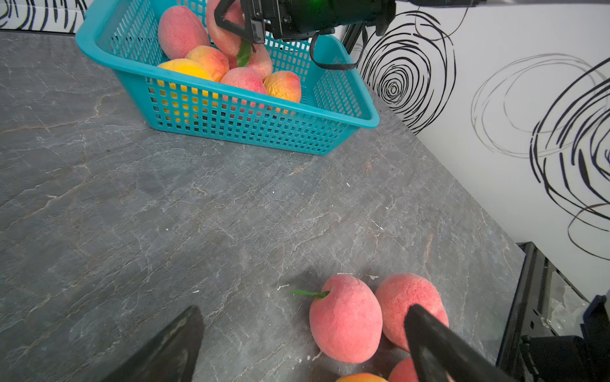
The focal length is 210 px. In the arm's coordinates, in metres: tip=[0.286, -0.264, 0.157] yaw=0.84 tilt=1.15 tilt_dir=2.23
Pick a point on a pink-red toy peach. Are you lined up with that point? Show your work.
Pink-red toy peach: at (181, 32)
Spot straight below the gripper: (244, 342)
Offset right in the picture ≈ -0.167 m
Offset up in the picture ≈ 0.360 m
Picture right, in the arm's axes = (cos(yaw), sin(yaw)) = (cos(0.84), sin(0.84)) = (0.667, 0.745)
Picture up, in the arm's axes = (-sin(yaw), cos(yaw)) = (-0.745, 0.667)
Move = offset right × picture right + offset up × picture up = -0.167 × (0.667, 0.745) + 0.360 × (-0.745, 0.667) = (-0.380, 0.116) m
New position = tip + move = (0.286, -0.264) + (-0.380, 0.116) = (-0.094, -0.148) m
Length of the move = √((-0.380)² + 0.116²) = 0.397 m
Lined up (within 0.02 m)? 0.397 ≥ 0.02, so no
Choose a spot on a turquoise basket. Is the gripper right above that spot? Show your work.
Turquoise basket: at (187, 105)
Spot straight below the gripper: (244, 342)
Offset right in the picture ≈ -0.116 m
Offset up in the picture ≈ 0.221 m
Picture right, in the arm's axes = (cos(yaw), sin(yaw)) = (cos(0.84), sin(0.84)) = (0.667, 0.745)
Picture up, in the arm's axes = (-sin(yaw), cos(yaw)) = (-0.745, 0.667)
Move = offset right × picture right + offset up × picture up = -0.116 × (0.667, 0.745) + 0.221 × (-0.745, 0.667) = (-0.242, 0.061) m
New position = tip + move = (0.286, -0.264) + (-0.242, 0.061) = (0.044, -0.203) m
Length of the move = √((-0.242)² + 0.061²) = 0.250 m
Lined up (within 0.02 m)? 0.250 ≥ 0.02, so no
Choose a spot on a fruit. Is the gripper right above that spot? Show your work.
Fruit: at (346, 322)
Spot straight below the gripper: (244, 342)
Offset right in the picture ≈ 0.077 m
Offset up in the picture ≈ 0.011 m
Picture right, in the arm's axes = (cos(yaw), sin(yaw)) = (cos(0.84), sin(0.84)) = (0.667, 0.745)
Picture up, in the arm's axes = (-sin(yaw), cos(yaw)) = (-0.745, 0.667)
Move = offset right × picture right + offset up × picture up = 0.077 × (0.667, 0.745) + 0.011 × (-0.745, 0.667) = (0.043, 0.065) m
New position = tip + move = (0.286, -0.264) + (0.043, 0.065) = (0.329, -0.199) m
Length of the move = √(0.043² + 0.065²) = 0.078 m
Lined up (within 0.02 m)? 0.078 ≥ 0.02, so no
